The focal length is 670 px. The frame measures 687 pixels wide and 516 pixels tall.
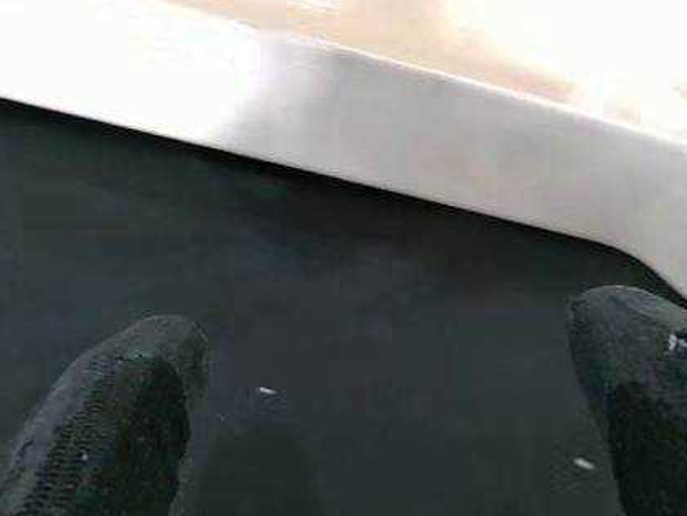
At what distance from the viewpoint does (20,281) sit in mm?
169

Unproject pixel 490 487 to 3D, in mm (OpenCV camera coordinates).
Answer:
(36, 55, 162)

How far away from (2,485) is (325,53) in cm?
14.2

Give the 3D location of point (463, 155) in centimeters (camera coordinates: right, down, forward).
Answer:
(3.6, -3.0, 19.7)

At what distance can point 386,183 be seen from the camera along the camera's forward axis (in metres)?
0.207

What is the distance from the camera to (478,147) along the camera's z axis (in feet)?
0.638

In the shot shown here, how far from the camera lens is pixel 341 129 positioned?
0.196 meters

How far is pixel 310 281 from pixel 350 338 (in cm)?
2.1

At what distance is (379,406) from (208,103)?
0.324ft

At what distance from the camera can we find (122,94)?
0.194m

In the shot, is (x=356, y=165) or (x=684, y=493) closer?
(x=684, y=493)

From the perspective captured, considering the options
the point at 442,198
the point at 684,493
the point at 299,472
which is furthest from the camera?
the point at 442,198

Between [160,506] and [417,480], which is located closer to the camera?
[160,506]

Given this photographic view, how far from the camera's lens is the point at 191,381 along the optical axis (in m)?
0.095

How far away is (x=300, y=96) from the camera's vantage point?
0.190 metres

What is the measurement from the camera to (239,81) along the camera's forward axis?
0.188 meters

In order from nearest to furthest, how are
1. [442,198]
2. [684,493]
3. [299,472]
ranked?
[684,493]
[299,472]
[442,198]

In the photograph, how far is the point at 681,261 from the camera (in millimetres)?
214

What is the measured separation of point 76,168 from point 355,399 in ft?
0.348

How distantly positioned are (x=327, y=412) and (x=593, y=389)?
0.085 meters

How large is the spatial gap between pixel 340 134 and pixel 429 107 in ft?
0.089

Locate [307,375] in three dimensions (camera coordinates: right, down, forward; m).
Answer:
(-0.009, 0.029, 0.167)

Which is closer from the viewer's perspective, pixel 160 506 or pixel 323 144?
pixel 160 506
